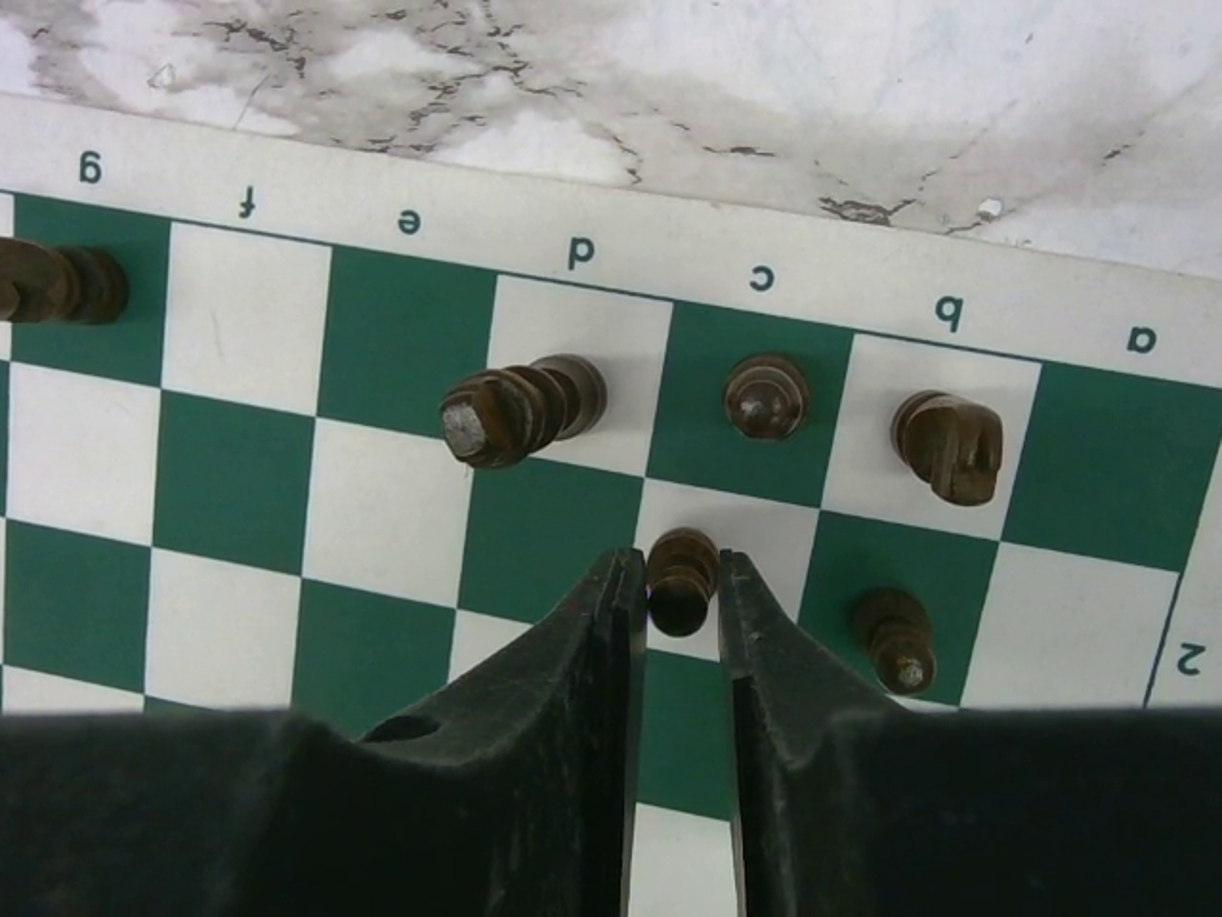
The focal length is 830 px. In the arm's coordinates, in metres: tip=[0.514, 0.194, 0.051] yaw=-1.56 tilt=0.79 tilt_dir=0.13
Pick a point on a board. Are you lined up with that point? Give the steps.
Board: at (201, 533)
Where the gripper would land if lowered straight down: (682, 565)
Gap right in the image ≈ -0.115 m
Gap up in the image ≈ 0.000 m
Image right, in the arm's axes = (cos(yaw), sin(yaw)) = (cos(-1.56), sin(-1.56)) = (0.011, -1.000)
Image up, in the arm's axes = (-sin(yaw), cos(yaw)) = (1.000, 0.011)
Move = gap right * image right + gap up * image up = -0.115 * (0.011, -1.000) + 0.000 * (1.000, 0.011) = (-0.001, 0.115) m
Goal = tip + move = (0.514, 0.194) + (-0.001, 0.115) = (0.513, 0.309) m
Length of the move = sqrt((-0.001)^2 + 0.115^2) = 0.115 m
Lined up (within 0.02 m)? 0.115 >= 0.02, so no
